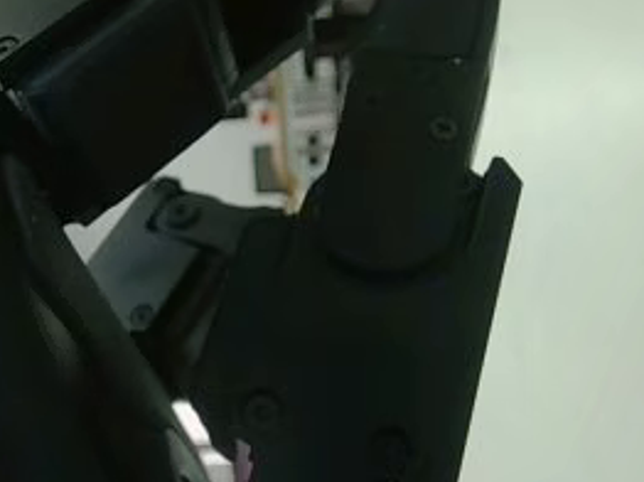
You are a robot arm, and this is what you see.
**For this image, is the camera closer to the spot at pixel (561, 67) or not, when compared with the spot at pixel (637, 57)?
a. Yes
b. No**
b

**Less than 900 mm between the lens and the spot at pixel (588, 202)?
a. Yes
b. No**
a

**Estimate the distance between the camera and the spot at pixel (539, 448).
a. 483 mm
b. 312 mm**
a

**is the spot at pixel (564, 352) closer than 170 mm to the camera
a. No
b. Yes**
a

